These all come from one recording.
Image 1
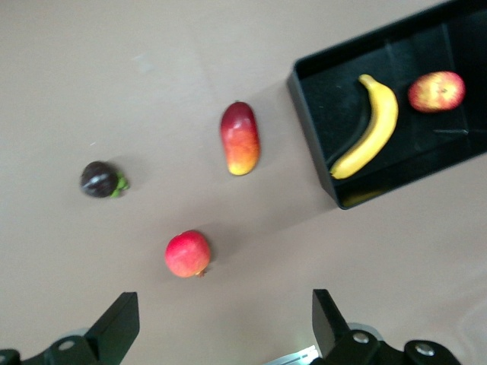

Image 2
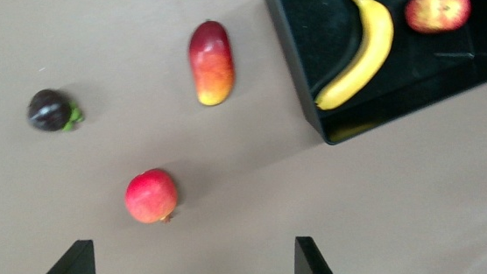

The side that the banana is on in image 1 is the right.
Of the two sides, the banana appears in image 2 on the right.
